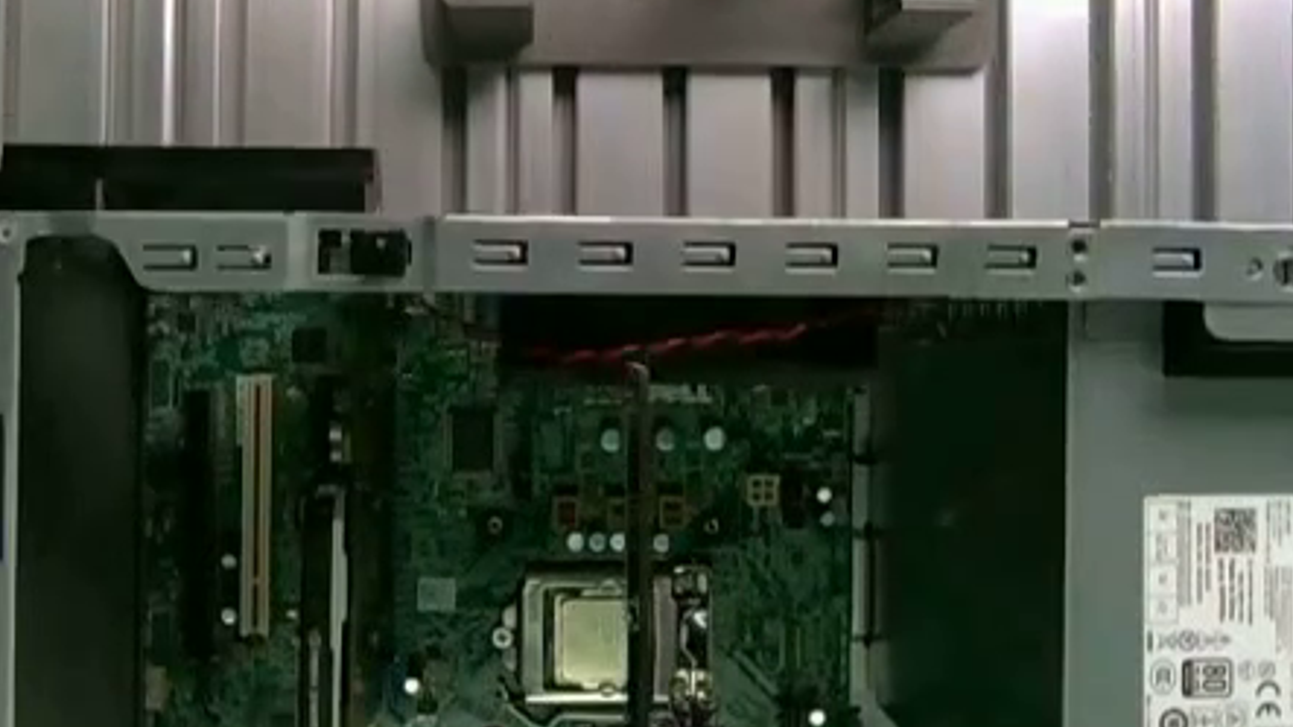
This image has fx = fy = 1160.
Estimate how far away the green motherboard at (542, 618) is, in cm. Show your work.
Real size ≈ 24.3 cm
Endpoints: (144, 618), (850, 618)
Size in the image = 850 - 144 = 706 px
Distance from the camera = focal length * real size / size in the image = 1160 * 24.3 / 706 = 39.9 cm
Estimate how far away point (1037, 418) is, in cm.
27.9
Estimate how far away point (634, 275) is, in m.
0.244
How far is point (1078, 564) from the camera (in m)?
0.264
